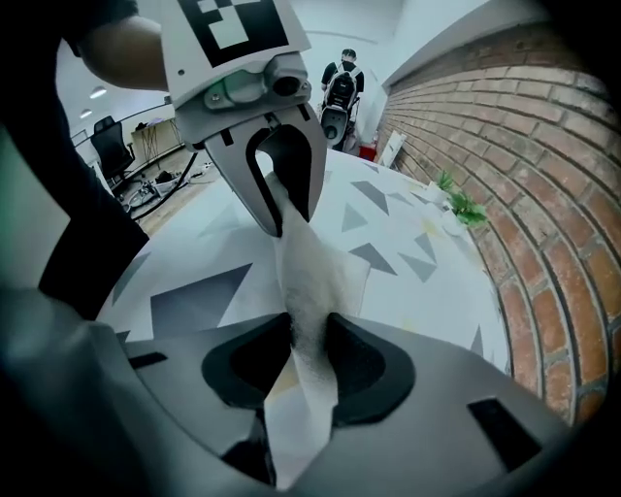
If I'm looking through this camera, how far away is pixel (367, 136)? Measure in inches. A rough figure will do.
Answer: 74 in
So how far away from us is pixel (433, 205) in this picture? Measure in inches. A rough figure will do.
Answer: 13 in
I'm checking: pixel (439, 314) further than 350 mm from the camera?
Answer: no
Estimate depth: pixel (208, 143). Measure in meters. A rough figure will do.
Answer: 0.07 m
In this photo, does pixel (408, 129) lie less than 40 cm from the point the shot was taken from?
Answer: no
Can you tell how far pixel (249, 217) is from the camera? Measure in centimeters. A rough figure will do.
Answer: 19 cm
